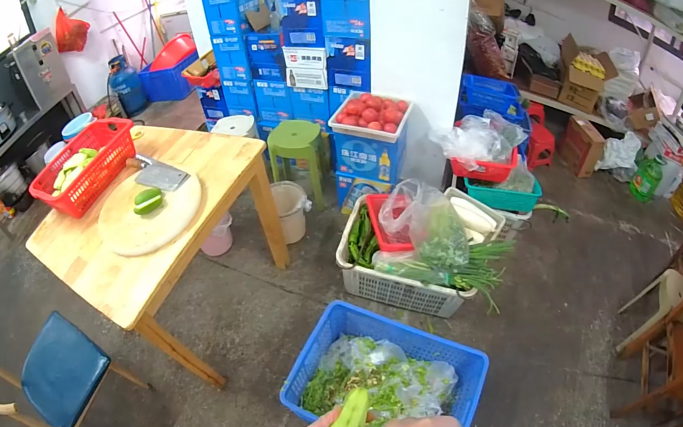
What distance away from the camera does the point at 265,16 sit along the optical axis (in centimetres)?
137.1

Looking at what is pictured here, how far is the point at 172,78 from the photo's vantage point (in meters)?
2.105

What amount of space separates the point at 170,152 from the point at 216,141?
0.539 ft

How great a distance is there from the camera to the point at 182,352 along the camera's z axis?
2.817 ft

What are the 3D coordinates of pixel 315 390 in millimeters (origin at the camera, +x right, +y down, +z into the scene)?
(-86, 608, 1051)

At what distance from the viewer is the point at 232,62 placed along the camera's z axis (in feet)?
4.746

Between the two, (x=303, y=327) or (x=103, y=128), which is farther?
(x=303, y=327)

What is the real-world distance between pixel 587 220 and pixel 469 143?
1.107 meters

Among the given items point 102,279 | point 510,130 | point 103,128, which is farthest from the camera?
point 510,130

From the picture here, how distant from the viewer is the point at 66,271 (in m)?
0.672

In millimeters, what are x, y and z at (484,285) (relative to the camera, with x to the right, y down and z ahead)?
(545, 266, 1190)

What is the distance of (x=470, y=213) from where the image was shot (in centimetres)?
135.0

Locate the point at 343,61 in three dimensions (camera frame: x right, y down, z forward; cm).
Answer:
(1.3, -66.2, 137.9)

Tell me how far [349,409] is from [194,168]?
85.4 cm

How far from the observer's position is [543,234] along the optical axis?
170.6cm

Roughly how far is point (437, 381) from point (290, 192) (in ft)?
3.381

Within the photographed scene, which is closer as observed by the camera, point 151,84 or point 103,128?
point 103,128

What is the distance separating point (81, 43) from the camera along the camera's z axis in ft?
4.512

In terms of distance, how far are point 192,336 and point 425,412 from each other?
0.970 m

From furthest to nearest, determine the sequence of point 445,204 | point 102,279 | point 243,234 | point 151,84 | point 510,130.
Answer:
point 151,84 > point 243,234 > point 510,130 > point 445,204 > point 102,279

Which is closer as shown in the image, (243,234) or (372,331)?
(372,331)

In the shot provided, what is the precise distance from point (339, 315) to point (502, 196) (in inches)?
35.47

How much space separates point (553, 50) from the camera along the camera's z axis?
1916 mm
